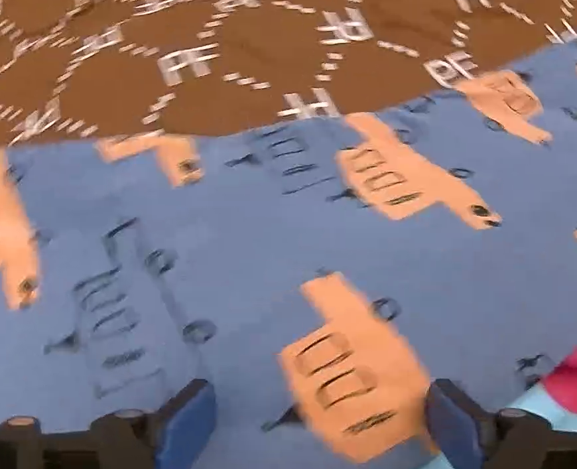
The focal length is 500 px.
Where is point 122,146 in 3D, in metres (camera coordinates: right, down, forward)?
(-0.083, -0.044, 0.235)

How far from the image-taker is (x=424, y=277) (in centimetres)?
18.0

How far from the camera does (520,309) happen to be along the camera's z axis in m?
0.167

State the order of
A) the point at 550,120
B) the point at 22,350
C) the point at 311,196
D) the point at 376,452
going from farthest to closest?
the point at 550,120
the point at 311,196
the point at 22,350
the point at 376,452

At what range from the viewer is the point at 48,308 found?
180mm

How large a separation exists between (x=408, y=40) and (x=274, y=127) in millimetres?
119

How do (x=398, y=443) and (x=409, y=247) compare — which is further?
(x=409, y=247)

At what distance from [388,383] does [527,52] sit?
0.253 metres

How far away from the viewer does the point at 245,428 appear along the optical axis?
0.142m

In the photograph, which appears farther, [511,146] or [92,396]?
[511,146]

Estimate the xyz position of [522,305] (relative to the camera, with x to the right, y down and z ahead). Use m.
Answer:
(0.087, 0.026, 0.168)

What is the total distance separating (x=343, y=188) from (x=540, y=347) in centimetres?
10.7

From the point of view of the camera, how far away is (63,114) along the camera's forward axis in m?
0.259

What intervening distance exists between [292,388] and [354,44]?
22.2 centimetres

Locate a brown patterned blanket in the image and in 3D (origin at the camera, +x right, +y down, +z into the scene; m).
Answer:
(114, 12), at (-0.132, -0.169, 0.329)

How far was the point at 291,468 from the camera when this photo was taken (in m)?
0.133

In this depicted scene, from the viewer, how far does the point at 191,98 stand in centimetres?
26.4

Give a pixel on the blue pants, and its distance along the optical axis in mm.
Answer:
(247, 238), 204 mm

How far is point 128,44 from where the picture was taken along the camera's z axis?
28.6 cm
